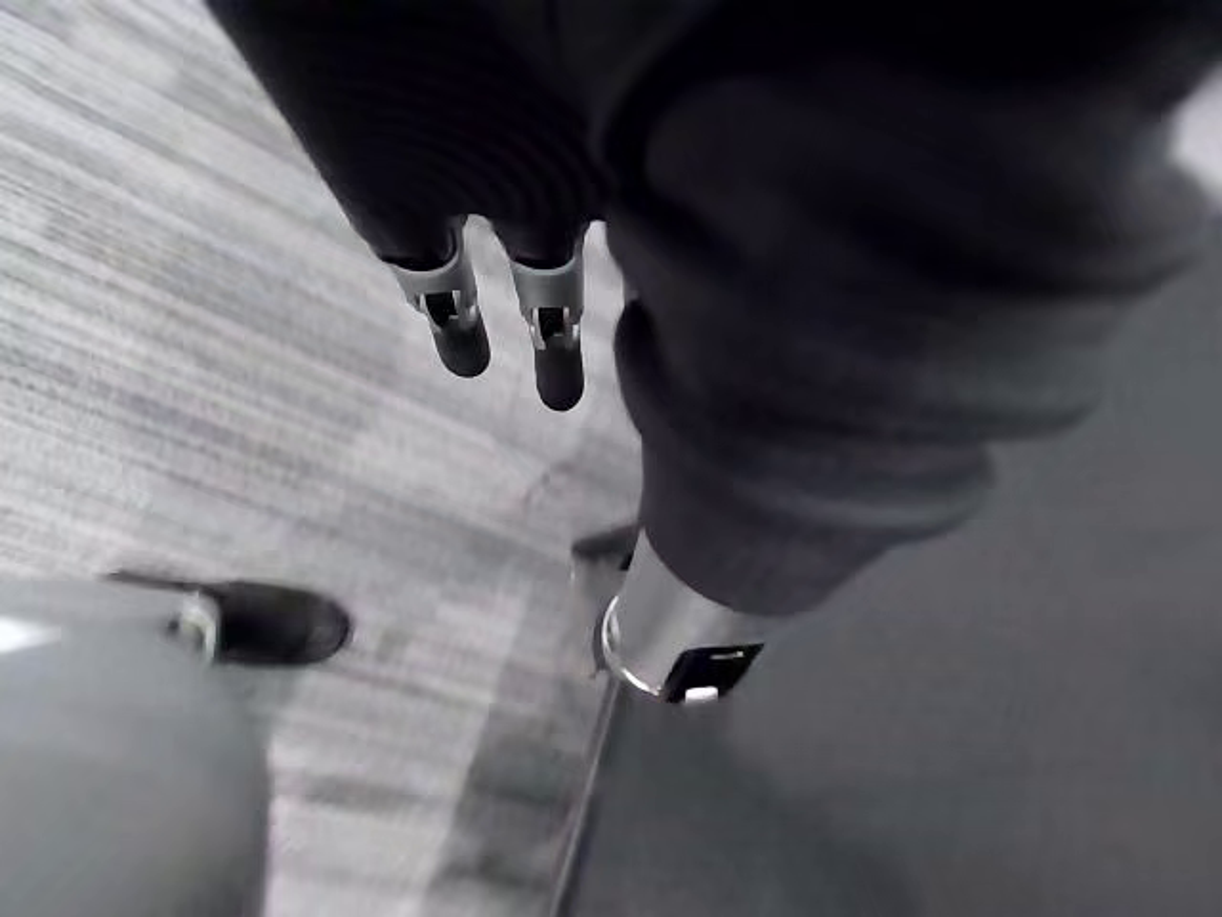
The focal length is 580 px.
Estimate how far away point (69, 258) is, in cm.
46.3
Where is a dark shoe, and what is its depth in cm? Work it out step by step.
Position in the image: (273, 625)
Endpoints: (223, 661), (231, 581)
Apparent span = √((231 - 223)² + (661 - 581)²) = 80 px
Actual span ≈ 6.4 cm
Distance = focal length × actual span / apparent span = 580 × 6.4 / 80 = 46.4 cm
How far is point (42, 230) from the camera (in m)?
0.457
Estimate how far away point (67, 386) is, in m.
0.454
